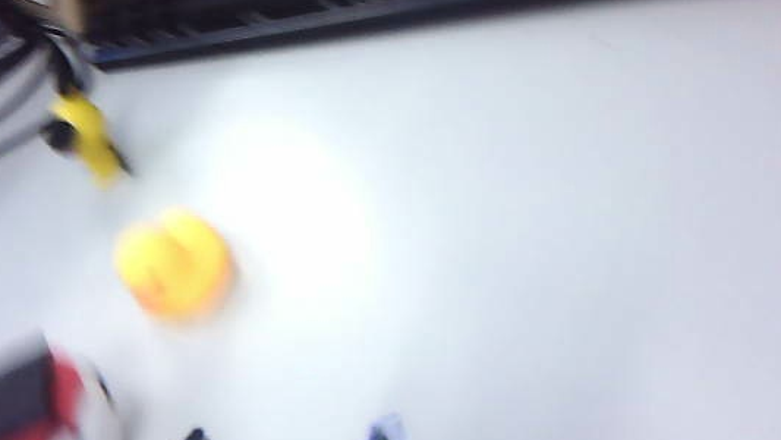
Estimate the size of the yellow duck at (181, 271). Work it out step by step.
Actual span ≈ 4.9 cm
Opposite edges: (145, 222), (212, 312)
Span in the image = √((212 - 145)² + (312 - 222)²) = 112 px
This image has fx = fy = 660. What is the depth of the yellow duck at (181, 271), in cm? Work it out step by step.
Distance from the camera = focal length · actual span / span in the image = 660 · 4.9 / 112 = 28.9 cm
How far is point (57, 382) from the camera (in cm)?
23.0
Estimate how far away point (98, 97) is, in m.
0.450
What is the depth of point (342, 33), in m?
0.401
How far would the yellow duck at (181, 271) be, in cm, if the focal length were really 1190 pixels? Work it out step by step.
Distance from the camera = focal length · actual span / span in the image = 1190 · 4.9 / 112 = 52.1 cm
